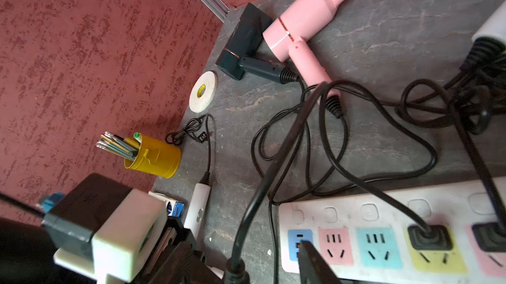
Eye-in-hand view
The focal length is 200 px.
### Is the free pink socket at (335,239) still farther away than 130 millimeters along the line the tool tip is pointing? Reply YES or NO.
NO

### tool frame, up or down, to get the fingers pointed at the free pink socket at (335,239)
It's down in the gripper's frame.

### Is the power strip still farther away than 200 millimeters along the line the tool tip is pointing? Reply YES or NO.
NO

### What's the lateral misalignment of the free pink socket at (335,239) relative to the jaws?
Best guess: 101 millimeters to the right.

